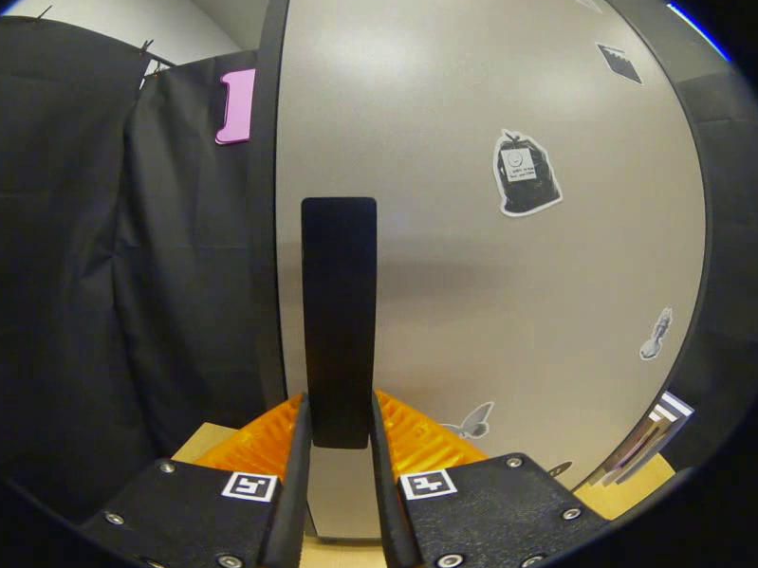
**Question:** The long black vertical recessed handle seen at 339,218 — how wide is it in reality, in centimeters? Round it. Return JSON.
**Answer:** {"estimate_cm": 3}

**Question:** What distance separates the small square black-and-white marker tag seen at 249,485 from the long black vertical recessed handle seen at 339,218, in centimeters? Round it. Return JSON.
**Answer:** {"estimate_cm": 11}

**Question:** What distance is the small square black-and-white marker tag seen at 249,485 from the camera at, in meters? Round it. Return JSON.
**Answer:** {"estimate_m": 0.06}

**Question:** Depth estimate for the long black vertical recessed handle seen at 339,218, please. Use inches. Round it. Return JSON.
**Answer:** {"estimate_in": 5}

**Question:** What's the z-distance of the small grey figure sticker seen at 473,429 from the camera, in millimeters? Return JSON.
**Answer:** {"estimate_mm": 165}

